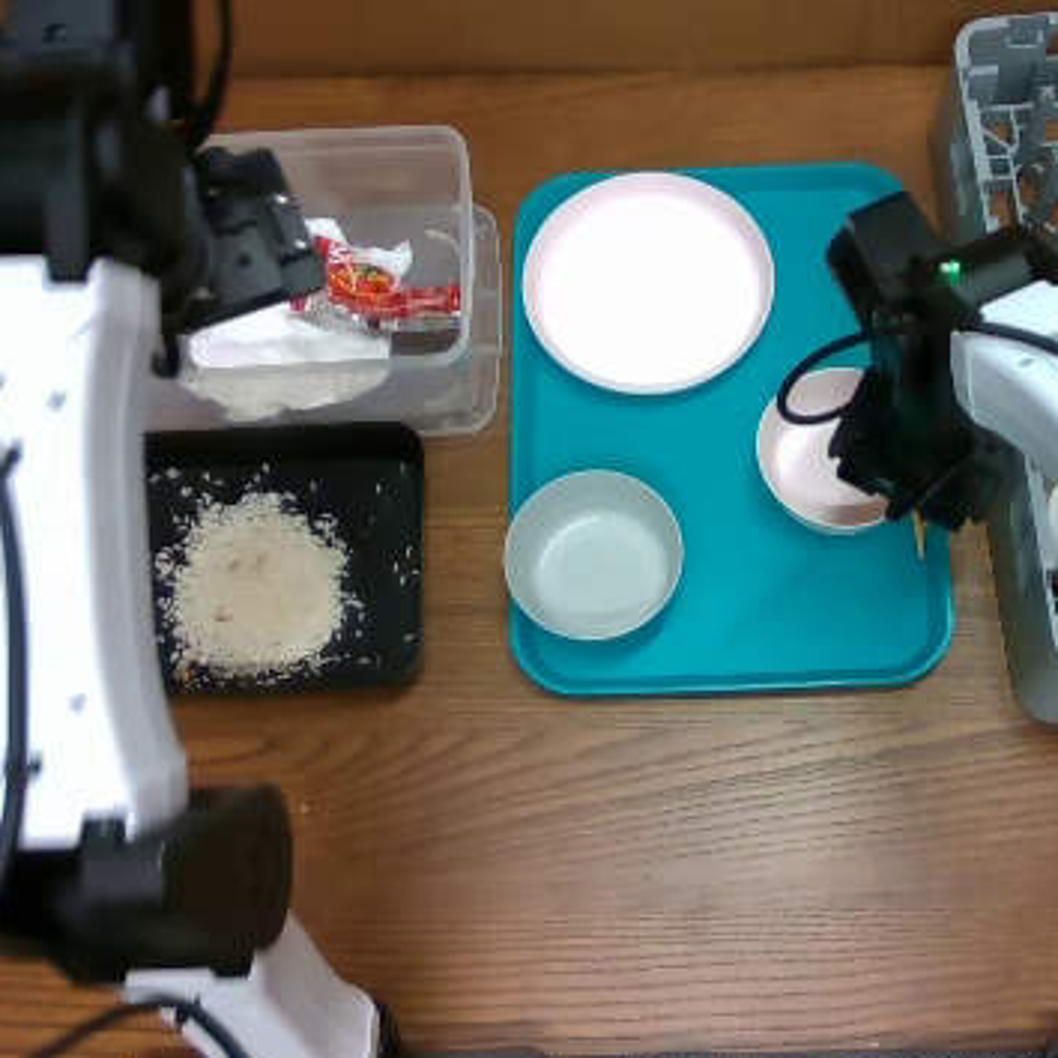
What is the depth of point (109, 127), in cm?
40.9
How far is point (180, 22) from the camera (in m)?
0.492
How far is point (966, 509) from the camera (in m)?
0.796
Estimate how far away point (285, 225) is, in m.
0.614
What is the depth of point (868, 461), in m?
0.807
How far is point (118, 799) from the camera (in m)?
0.408
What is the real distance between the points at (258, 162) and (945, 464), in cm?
39.3
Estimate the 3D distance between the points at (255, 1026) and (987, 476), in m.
0.488
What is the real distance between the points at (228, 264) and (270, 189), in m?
0.051
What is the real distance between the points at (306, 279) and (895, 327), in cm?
27.2
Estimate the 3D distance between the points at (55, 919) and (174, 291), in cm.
23.9
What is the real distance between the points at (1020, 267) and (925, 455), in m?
0.156
